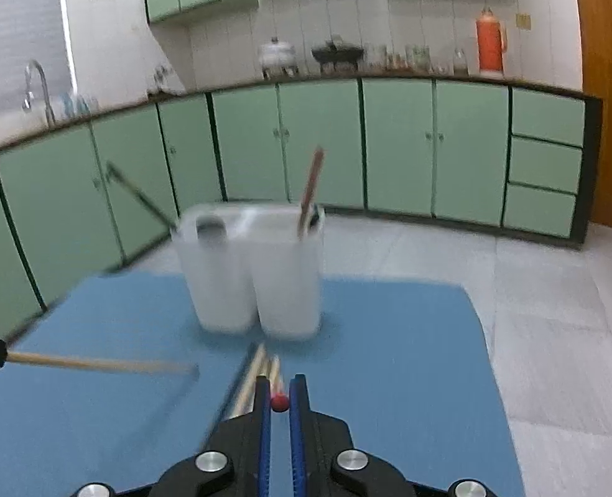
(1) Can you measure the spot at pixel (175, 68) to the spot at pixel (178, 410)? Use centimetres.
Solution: 284.4cm.
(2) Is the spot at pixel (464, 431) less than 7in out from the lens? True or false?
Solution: False.
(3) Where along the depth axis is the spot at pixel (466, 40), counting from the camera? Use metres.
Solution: 1.905m.
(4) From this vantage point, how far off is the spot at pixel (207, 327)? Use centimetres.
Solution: 42.5cm.
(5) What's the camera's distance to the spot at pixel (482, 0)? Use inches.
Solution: 68.7in.
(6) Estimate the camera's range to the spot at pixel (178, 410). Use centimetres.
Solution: 31.3cm.
